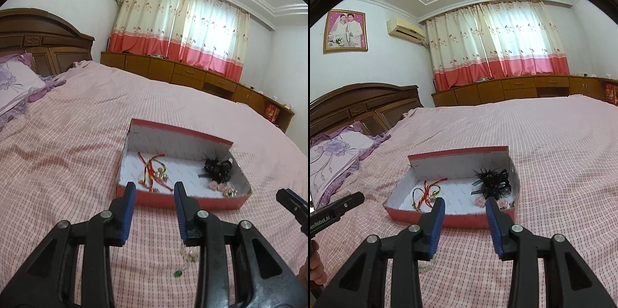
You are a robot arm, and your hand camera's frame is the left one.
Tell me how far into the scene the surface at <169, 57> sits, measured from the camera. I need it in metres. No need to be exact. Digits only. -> 2.00
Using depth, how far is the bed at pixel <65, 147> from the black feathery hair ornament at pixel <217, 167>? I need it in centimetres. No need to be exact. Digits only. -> 35
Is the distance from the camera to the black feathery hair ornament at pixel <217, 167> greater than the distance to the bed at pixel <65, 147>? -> Yes
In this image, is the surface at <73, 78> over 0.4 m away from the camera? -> Yes
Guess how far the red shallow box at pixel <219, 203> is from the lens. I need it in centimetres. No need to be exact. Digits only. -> 24
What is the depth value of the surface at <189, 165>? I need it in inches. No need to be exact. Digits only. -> 14
